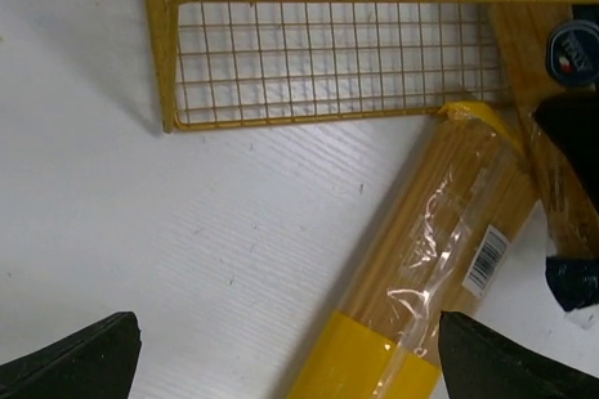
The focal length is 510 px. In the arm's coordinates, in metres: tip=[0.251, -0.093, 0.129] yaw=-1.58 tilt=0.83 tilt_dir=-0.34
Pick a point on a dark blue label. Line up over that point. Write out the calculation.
Dark blue label: pixel (577, 44)
Where the gripper would land: (217, 272)
Gap right in the picture ≈ 0.168 m
Gap up in the picture ≈ 0.112 m
Picture right, in the arm's axes = (cos(yaw), sin(yaw)) = (cos(-1.58), sin(-1.58)) = (-0.009, -1.000)
Picture up, in the arm's axes = (-sin(yaw), cos(yaw)) = (1.000, -0.009)
Move = gap right * picture right + gap up * picture up = 0.168 * (-0.009, -1.000) + 0.112 * (1.000, -0.009) = (0.110, -0.169) m
Goal = tip + move = (0.251, -0.093) + (0.110, -0.169) = (0.361, -0.262) m
Length of the move = sqrt(0.110^2 + (-0.169)^2) = 0.202 m
Lined up before the move (within 0.02 m)? 0.202 >= 0.02, so no
